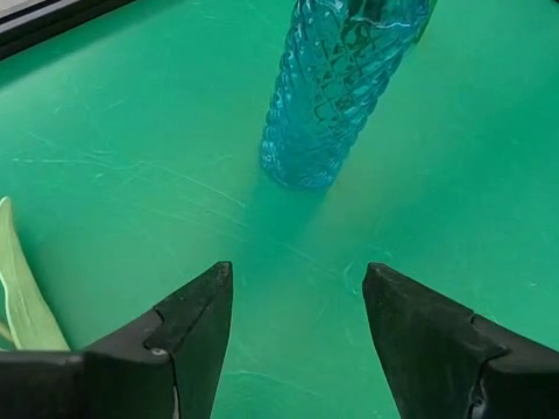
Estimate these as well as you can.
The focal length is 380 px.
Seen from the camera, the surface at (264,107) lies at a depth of 10.4 inches.
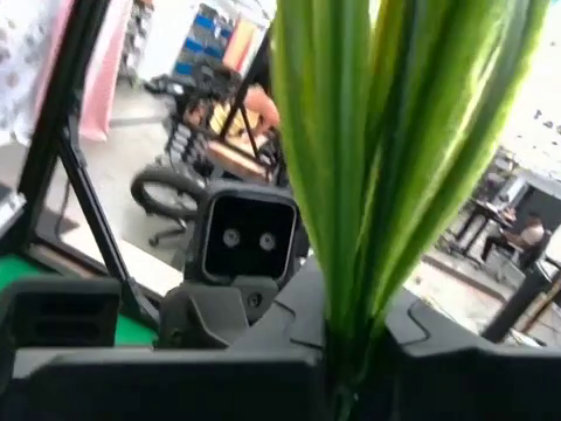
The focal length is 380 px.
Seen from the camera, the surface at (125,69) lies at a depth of 195.1 inches.
